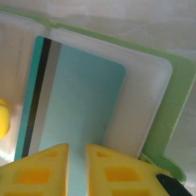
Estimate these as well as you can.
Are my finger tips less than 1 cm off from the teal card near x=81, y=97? No
